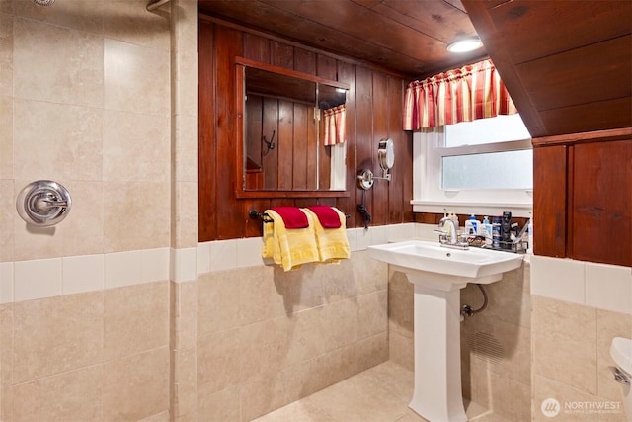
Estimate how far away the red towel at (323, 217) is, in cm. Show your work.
Edges: (308, 207), (340, 226)
True size ≈ 21.7 cm
Size in pixels = √((340 - 308)² + (226 - 207)²) = 37 px
Focal length ≈ 360 px
Depth = focal length · true size / size in pixels = 360 · 21.7 / 37 = 211.1 cm
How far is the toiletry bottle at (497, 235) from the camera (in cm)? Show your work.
Edges: (496, 216), (496, 249)
True size ≈ 18.7 cm
Size in pixels = 249 - 216 = 33 px
Depth = focal length · true size / size in pixels = 360 · 18.7 / 33 = 204.0 cm
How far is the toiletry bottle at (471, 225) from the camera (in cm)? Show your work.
Edges: (471, 214), (471, 235)
True size ≈ 12.8 cm
Size in pixels = 235 - 214 = 21 px
Depth = focal length · true size / size in pixels = 360 · 12.8 / 21 = 219.4 cm
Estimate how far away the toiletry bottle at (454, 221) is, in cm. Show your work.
Edges: (452, 213), (458, 230)
True size ≈ 11.5 cm
Size in pixels = √((458 - 452)² + (230 - 213)²) = 18 px
Depth = focal length · true size / size in pixels = 360 · 11.5 / 18 = 230.0 cm
